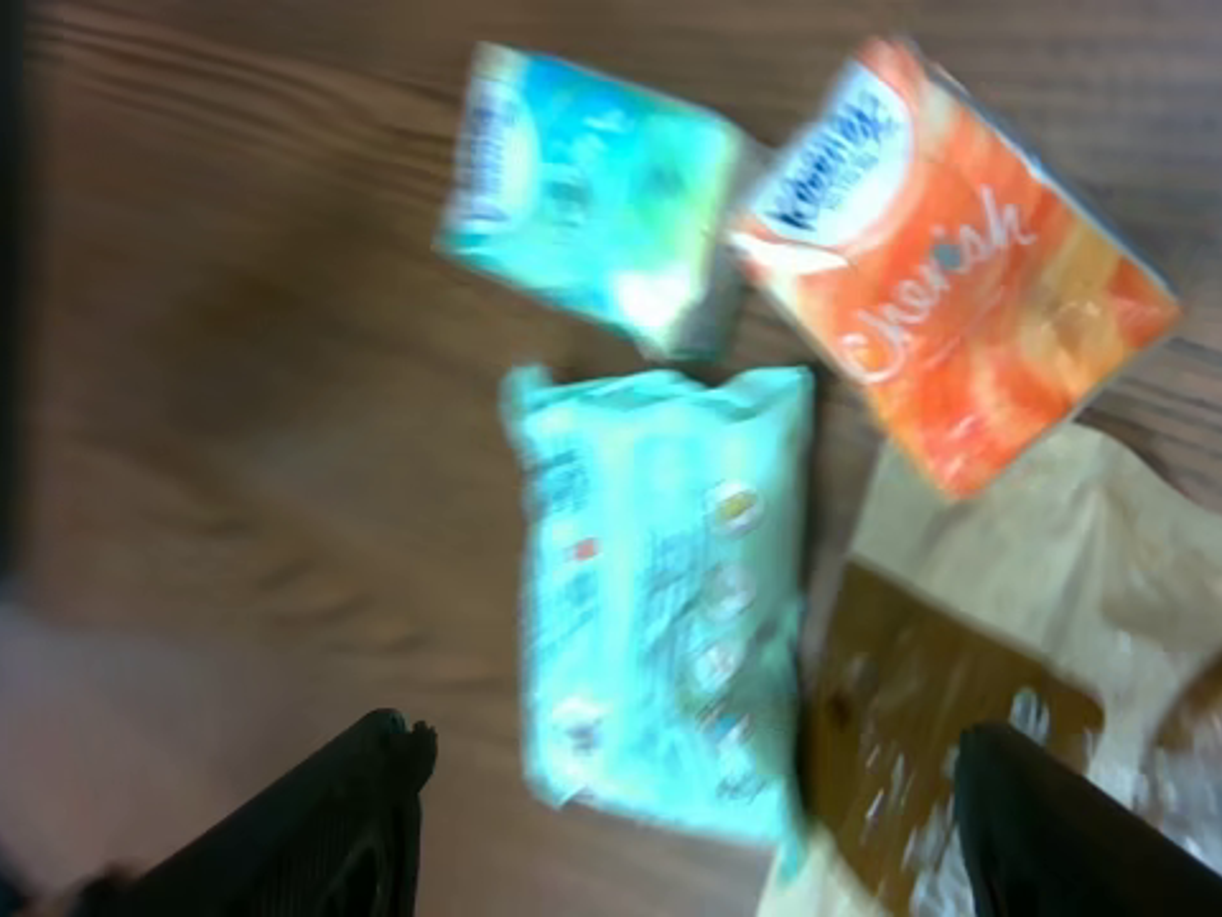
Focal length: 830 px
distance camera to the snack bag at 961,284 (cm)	14.9
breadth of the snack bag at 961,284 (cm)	5.0
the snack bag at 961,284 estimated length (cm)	7.4
